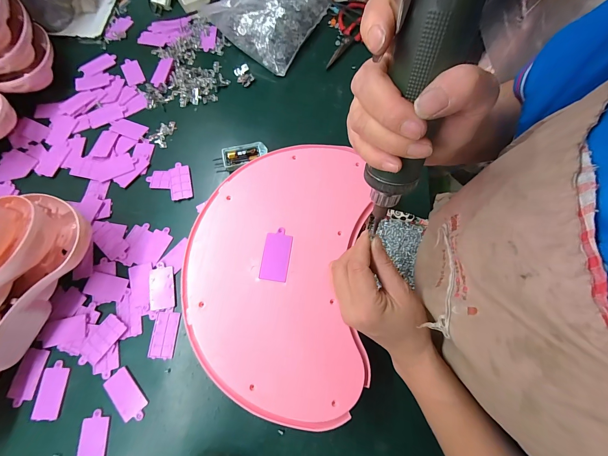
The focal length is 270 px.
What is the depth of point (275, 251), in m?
0.343
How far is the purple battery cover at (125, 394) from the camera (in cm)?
35.5
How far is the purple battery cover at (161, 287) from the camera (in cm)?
39.7
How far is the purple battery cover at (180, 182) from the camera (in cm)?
45.5
